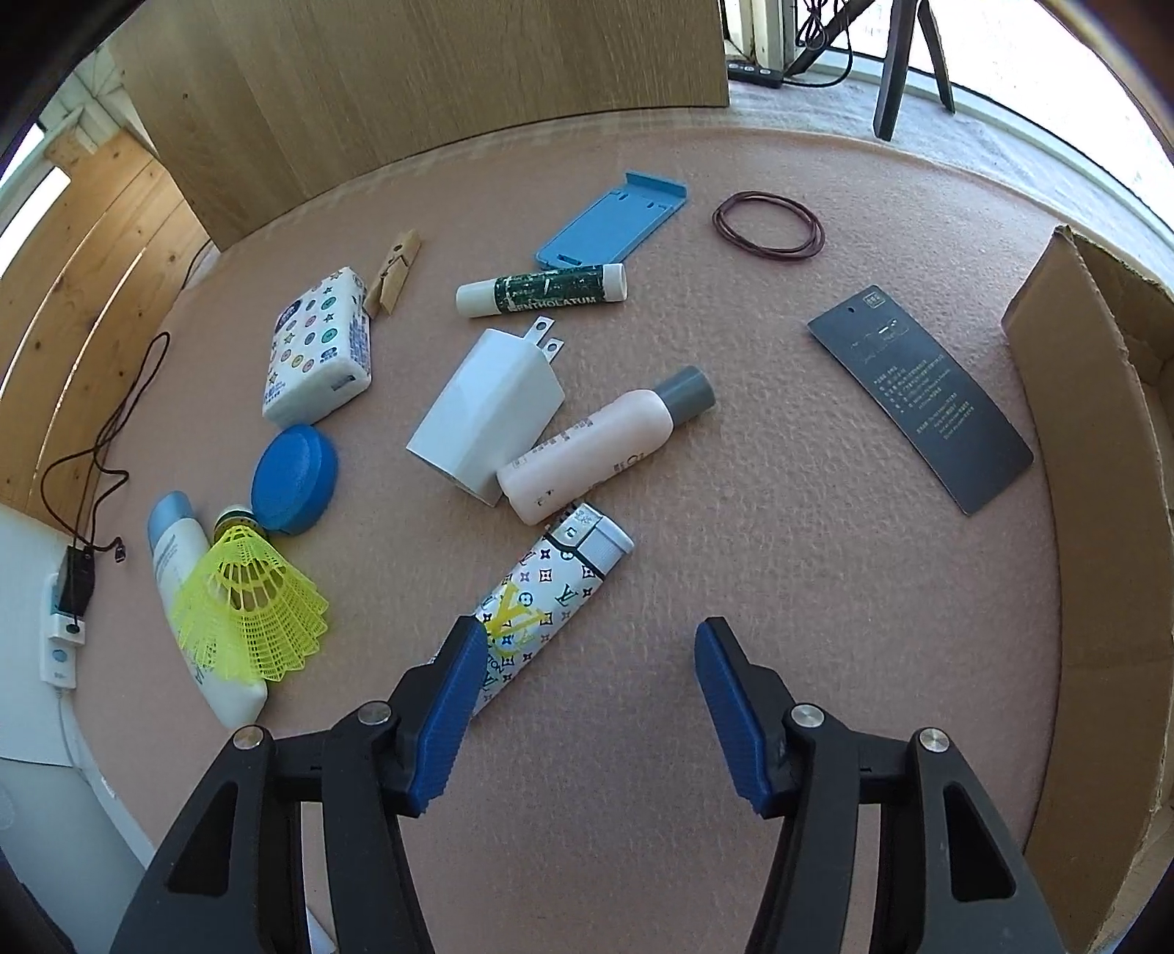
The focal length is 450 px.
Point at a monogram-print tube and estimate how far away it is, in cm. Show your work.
Position in the image: (551, 587)
Edge pixels: (502, 580), (558, 632)
Size in pixels = √((558 - 502)² + (632 - 580)²) = 76 px
Physical size ≈ 2.3 cm
Distance from the camera = focal length · physical size / size in pixels = 450 · 2.3 / 76 = 13.6 cm
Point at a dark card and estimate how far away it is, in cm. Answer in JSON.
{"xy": [920, 396], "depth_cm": 13.2}
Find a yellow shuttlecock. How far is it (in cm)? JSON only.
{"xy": [249, 609], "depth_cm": 15.4}
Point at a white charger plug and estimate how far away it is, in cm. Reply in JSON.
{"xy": [487, 410], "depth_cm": 12.7}
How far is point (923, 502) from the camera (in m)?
0.122
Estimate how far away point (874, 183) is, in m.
0.168
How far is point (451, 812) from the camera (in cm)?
12.5
